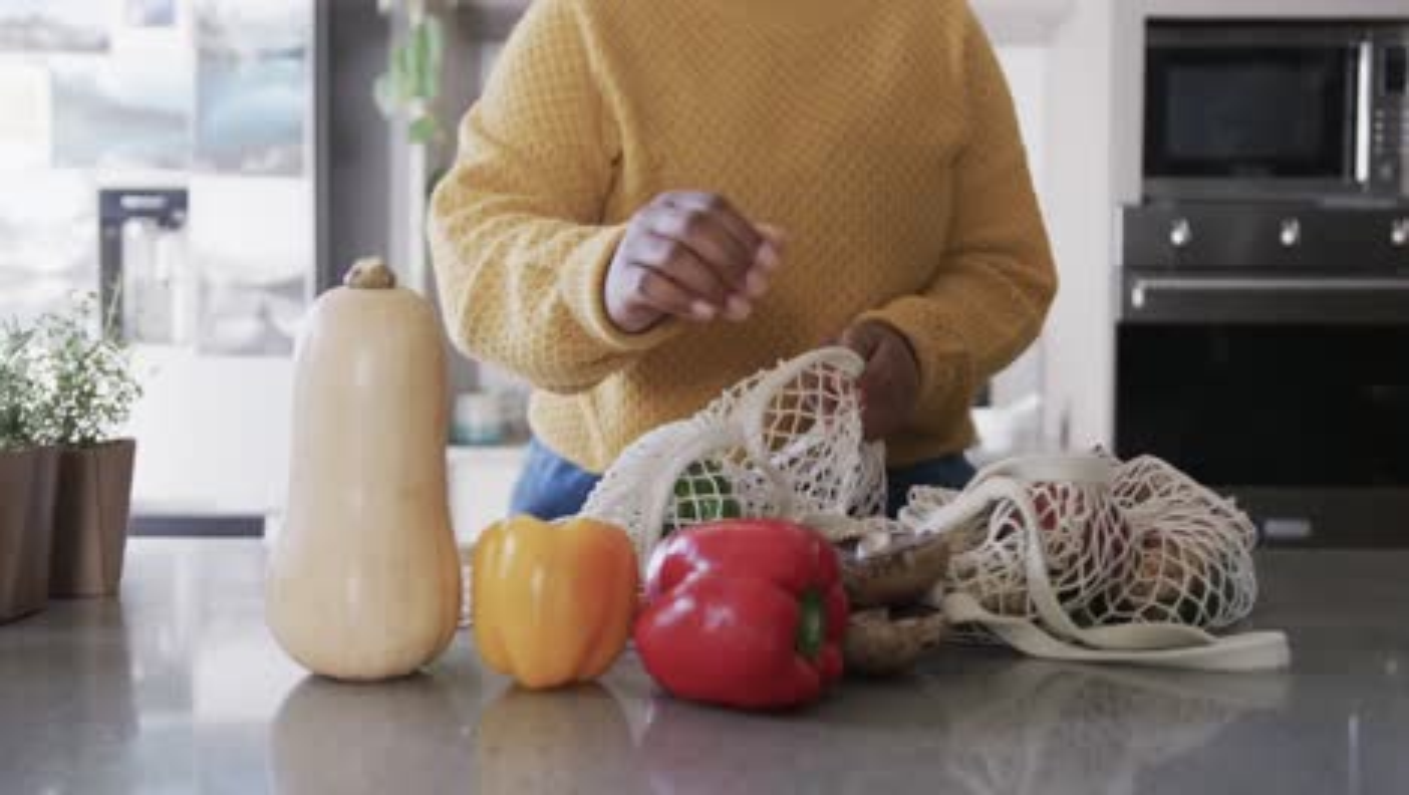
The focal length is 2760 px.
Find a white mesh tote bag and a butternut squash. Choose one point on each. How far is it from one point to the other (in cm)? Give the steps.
White mesh tote bag: at (1100, 564), depth ≈ 150.2 cm
Butternut squash: at (365, 489), depth ≈ 141.8 cm
Offset in the image plane ≈ 39.2 cm
Depth offset = 150.2 - 141.8 = 8.4 cm
Straight-line distance = √(offset in the image plane² + depth offset²) = √(39.2² + 8.4²) = 40.1 cm
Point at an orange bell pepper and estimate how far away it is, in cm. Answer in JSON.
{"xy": [552, 597], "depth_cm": 140.5}
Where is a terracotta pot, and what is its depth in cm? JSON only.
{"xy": [91, 519], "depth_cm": 170.5}
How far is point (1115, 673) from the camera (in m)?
1.479
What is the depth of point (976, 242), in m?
2.003
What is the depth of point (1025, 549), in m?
1.495
